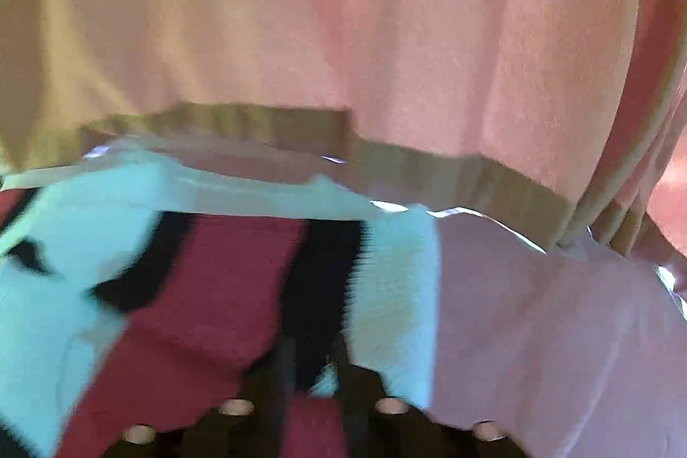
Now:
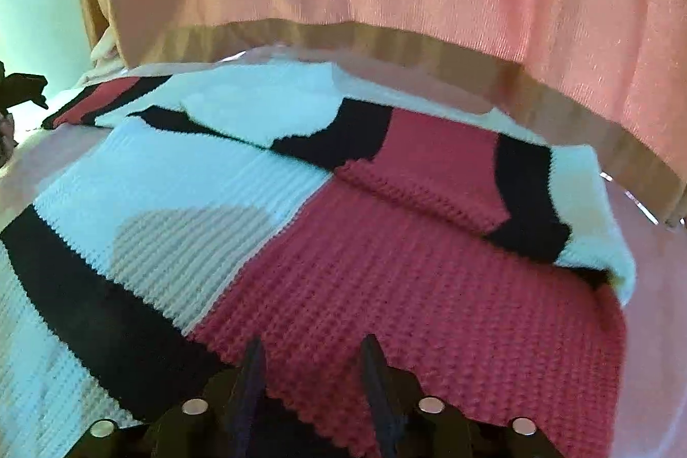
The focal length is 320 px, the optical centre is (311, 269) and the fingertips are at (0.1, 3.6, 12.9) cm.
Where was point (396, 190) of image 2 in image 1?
[173, 333]
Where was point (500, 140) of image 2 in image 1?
[305, 229]
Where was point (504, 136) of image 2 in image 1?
[312, 222]
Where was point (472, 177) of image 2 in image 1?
[249, 301]
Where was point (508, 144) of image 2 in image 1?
[315, 232]
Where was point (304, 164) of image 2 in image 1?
[109, 307]
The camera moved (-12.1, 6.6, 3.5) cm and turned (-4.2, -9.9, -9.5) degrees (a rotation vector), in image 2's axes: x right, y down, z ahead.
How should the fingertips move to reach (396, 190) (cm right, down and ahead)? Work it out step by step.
Same point in image 1: (173, 333)
Lens distortion: too large to triangulate
Estimated depth: about 18.9 cm
Right of the camera: about 5.3 cm
Down from the camera: about -4.9 cm
Offset = (right, down, depth) - fingertips = (5.3, -4.9, 18.9) - (0.1, 3.6, 12.9) = (5.2, -8.5, 6.0) cm
Would closing now pinch that exact spot? no
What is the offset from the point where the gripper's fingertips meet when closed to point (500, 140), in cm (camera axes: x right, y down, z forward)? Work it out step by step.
Same point in image 1: (305, 229)
Lens distortion: too large to triangulate
Estimated depth: about 23.6 cm
Right of the camera: about 17.2 cm
Down from the camera: about -11.7 cm
Offset = (right, down, depth) - fingertips = (17.2, -11.7, 23.6) - (0.1, 3.6, 12.9) = (17.1, -15.3, 10.7) cm
Would closing now pinch that exact spot? no
